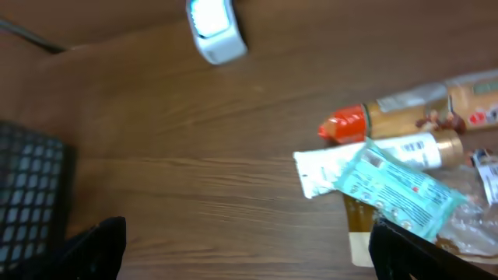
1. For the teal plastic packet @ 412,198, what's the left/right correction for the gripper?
Should be 19.7 cm right.
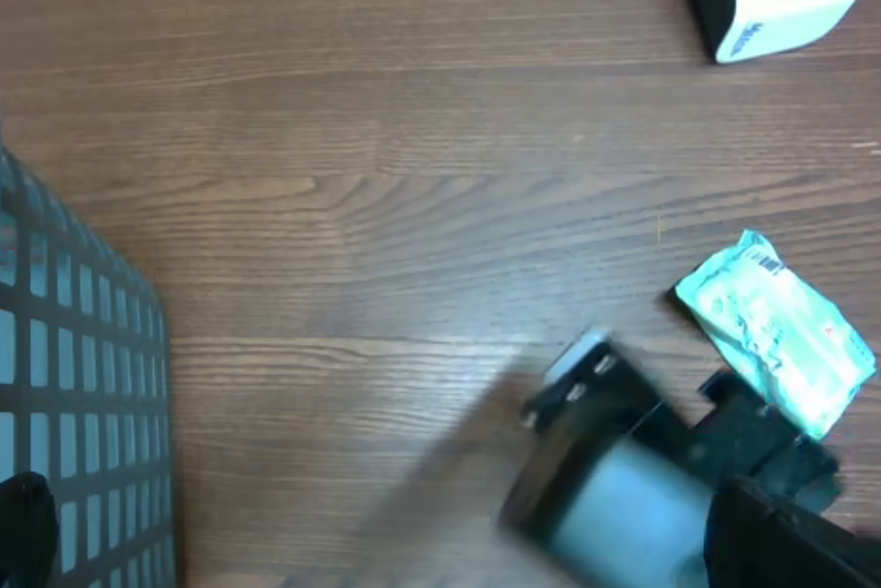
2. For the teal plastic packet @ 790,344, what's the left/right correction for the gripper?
Should be 27.3 cm right.
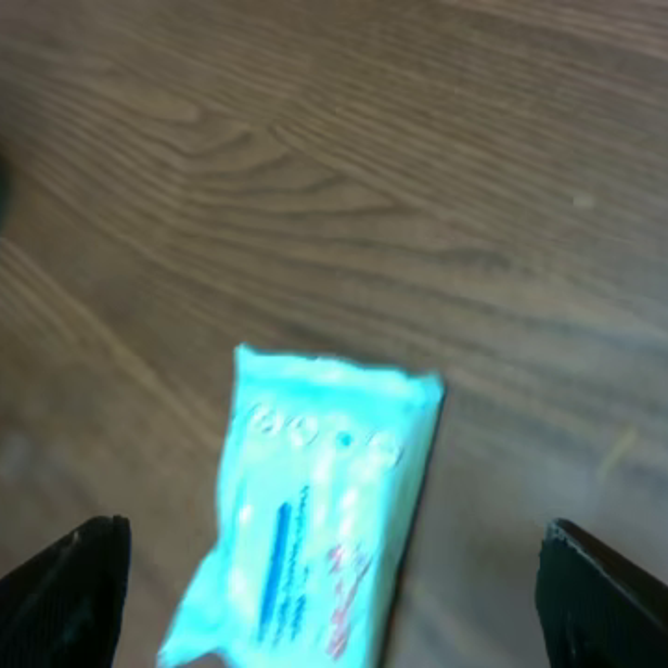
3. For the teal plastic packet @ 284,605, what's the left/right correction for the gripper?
Should be 1.7 cm left.
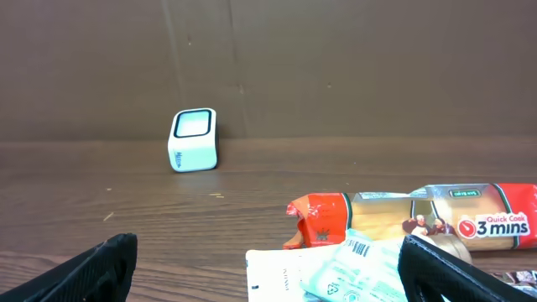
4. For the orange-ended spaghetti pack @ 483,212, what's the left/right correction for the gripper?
Should be 24.1 cm right.
